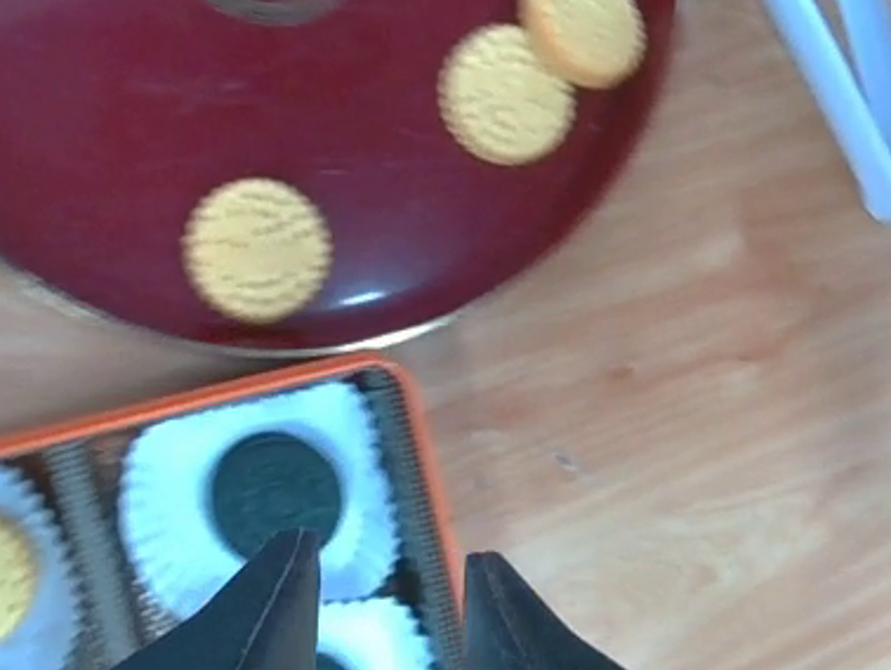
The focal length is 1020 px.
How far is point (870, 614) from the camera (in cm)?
43.4
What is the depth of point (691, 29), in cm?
39.6
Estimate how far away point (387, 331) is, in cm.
36.0
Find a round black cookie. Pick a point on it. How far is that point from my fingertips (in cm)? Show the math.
Where the fingertips would meet: pixel (385, 557), depth ≈ 14.9 cm
Round black cookie: pixel (279, 489), depth ≈ 35.4 cm
Ahead = object depth − fingertip depth = 35.4 − 14.9 = 20.5 cm
Right of the fingertips ≈ -3.8 cm
Down from the fingertips ≈ 0.2 cm
Total distance = √(ahead² + right² + down²) = √(20.5² + (-3.8)² + 0.2²) = 20.9 cm
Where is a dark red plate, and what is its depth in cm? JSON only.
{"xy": [76, 83], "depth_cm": 33.9}
